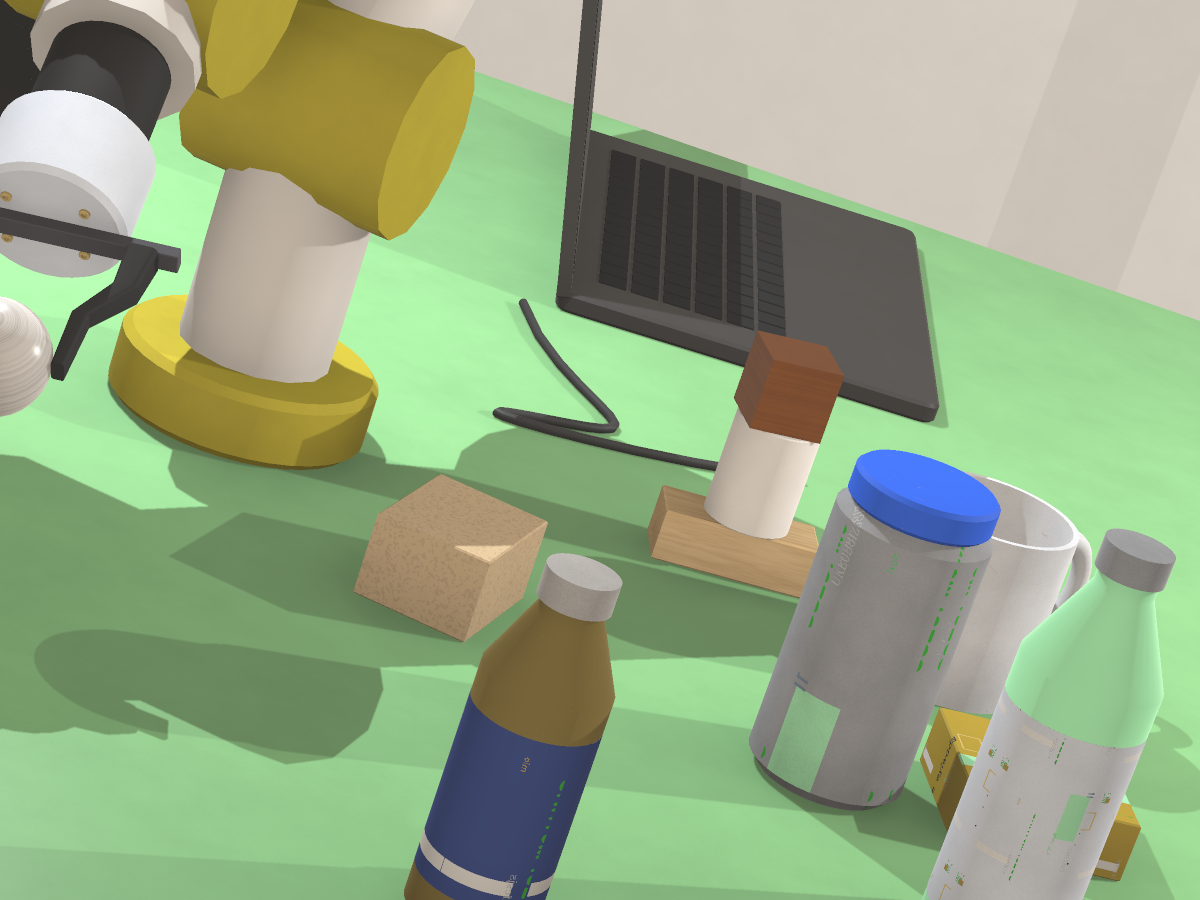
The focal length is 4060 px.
what is distance of the laptop at (736, 262) to the camera
[meters] Answer in JSON. -> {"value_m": 2.41}
Determine whether the cube at (788, 387) or the surface at (802, 32) is closer to the camera. Answer in JSON. -> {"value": "cube at (788, 387)"}
So is the surface at (897, 496) further from the camera than 4.3 meters, would you say? Answer in JSON. -> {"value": false}
Could you estimate how far the jar at (875, 630) is from the camera, in meters? Answer in JSON. -> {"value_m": 1.74}
Which is farther out, the surface at (964, 614) or the surface at (1182, 306)? Answer in JSON. -> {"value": "surface at (1182, 306)"}
What's the camera depth reading for the surface at (1021, 733), in meters? Answer in JSON. -> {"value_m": 1.64}
How much distance separates the camera from the surface at (349, 59), in meters? Answer in JSON. -> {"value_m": 1.88}
What's the distance from my viewpoint to the surface at (455, 801), in meters? Answer in JSON. -> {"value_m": 1.55}
